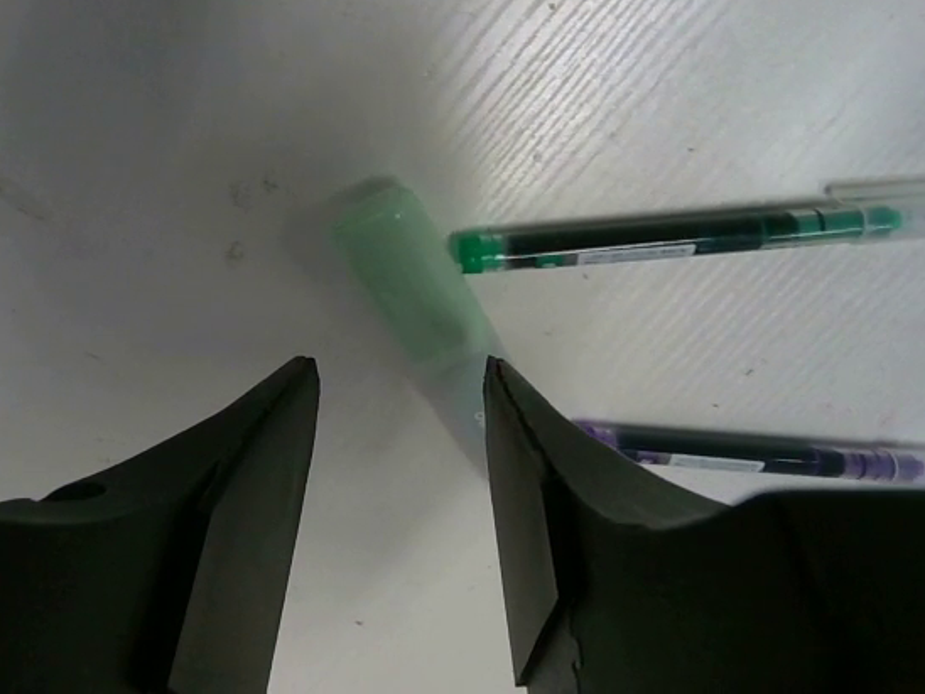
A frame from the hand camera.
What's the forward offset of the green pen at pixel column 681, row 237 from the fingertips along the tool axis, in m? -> approximately 0.036 m
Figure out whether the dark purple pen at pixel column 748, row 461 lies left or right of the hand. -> right
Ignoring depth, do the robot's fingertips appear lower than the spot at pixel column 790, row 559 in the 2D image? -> no
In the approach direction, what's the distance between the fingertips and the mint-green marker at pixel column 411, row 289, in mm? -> approximately 28 mm
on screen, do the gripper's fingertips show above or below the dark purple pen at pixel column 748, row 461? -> above
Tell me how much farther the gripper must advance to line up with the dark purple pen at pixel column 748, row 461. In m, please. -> approximately 0.007 m
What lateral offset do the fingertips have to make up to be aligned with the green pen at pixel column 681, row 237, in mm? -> 70 mm to the right
